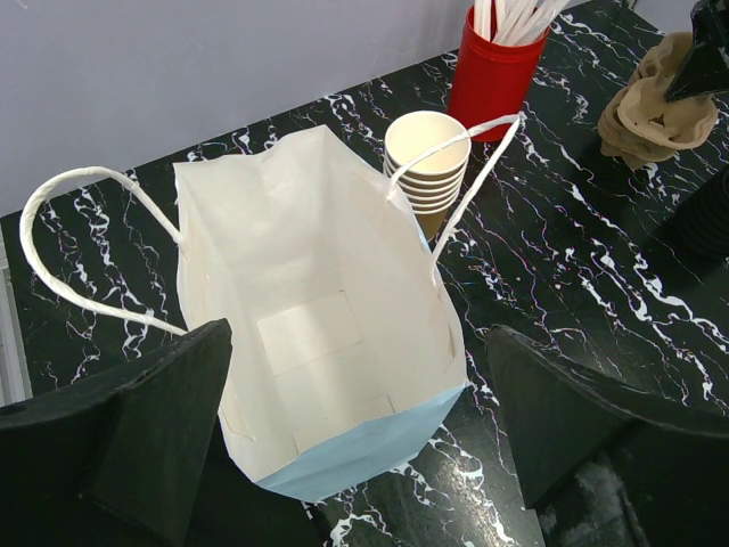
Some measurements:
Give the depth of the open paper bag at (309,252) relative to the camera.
436 mm.
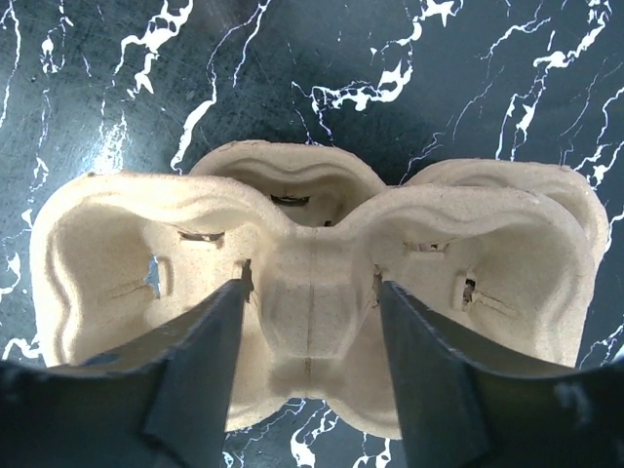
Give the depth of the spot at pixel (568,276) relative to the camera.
138 mm.
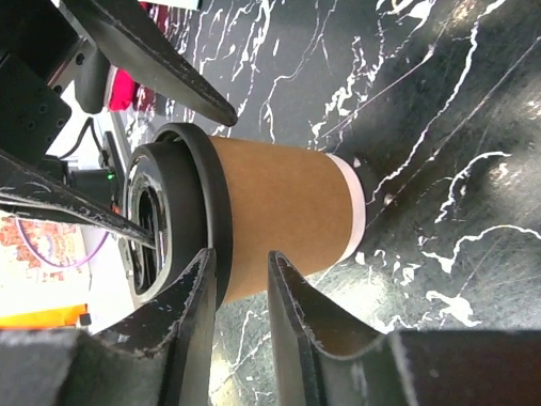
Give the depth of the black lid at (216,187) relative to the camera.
154 mm.
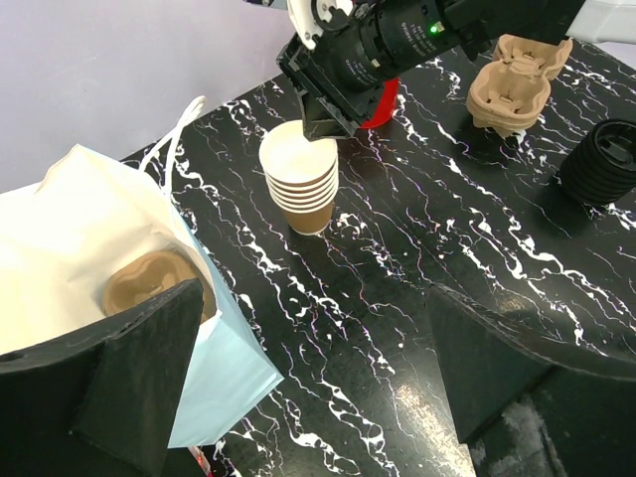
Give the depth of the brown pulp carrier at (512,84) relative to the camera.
603 mm.
